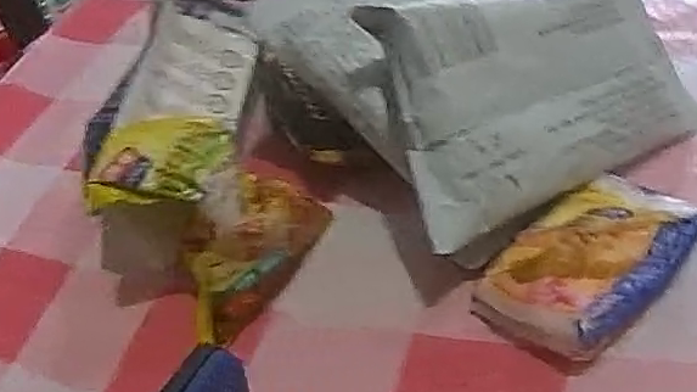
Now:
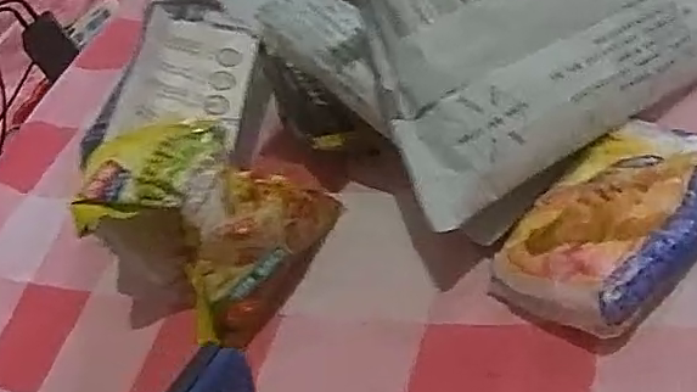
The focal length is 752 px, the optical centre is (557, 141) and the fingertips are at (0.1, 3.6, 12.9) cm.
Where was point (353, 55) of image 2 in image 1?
[367, 83]
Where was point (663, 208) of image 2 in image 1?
[631, 255]
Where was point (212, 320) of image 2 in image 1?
[210, 310]
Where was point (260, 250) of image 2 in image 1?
[265, 249]
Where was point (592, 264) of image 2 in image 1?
[571, 297]
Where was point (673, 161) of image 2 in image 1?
[641, 215]
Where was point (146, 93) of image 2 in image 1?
[153, 83]
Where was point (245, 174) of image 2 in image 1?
[252, 177]
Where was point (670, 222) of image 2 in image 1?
[637, 267]
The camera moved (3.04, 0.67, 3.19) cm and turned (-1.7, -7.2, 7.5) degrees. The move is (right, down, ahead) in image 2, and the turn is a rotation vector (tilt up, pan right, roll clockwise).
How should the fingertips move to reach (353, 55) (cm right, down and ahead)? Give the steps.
Match in image 1: (367, 83)
Lens distortion: small
Without the rotation = (367, 83) rotated by (1.7, 7.2, -7.5) degrees = (457, 81)
Disparity in x = 457 - 353 = 104 px
Pixels from centre = 457 - 557 = -100 px
Depth = (focal length · move right - pixels from centre · move ahead) / disparity = (752 · 3.04 - (-100) · 3.19) / 104 = (2286.08 - (-319)) / 104 = 2605.08 / 104 = 25.0 cm
Right of the camera ≈ -7.0 cm
Down from the camera ≈ -3.0 cm
Offset = (right, down, depth) - fingertips = (-7.0, -3.0, 25.0) - (0.1, 3.6, 12.9) = (-7.1, -6.6, 12.1) cm
Would closing now pinch that exact spot? no
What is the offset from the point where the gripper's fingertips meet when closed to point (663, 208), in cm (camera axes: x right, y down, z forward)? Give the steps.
Match in image 1: (631, 255)
Lens distortion: small
Without the rotation = (631, 255) rotated by (1.7, 7.2, -7.5) degrees = (741, 217)
Disparity in x = 741 - 663 = 78 px
Pixels from centre = 741 - 557 = 184 px
Depth = (focal length · move right - pixels from centre · move ahead) / disparity = (752 · 3.04 - 184 · 3.19) / 78 = (2286.08 - 586.96) / 78 = 1699.12 / 78 = 21.8 cm
Right of the camera = (x - centre x) · depth / focal length = (663 - 557) · 21.8 / 752 = 3.1 cm
Down from the camera = (y - centre y) · depth / focal length = (208 - 141) · 21.8 / 752 = 1.9 cm
Offset = (right, down, depth) - fingertips = (3.1, 1.9, 21.8) - (0.1, 3.6, 12.9) = (3.0, -1.7, 8.9) cm
Would closing now pinch that exact spot? no
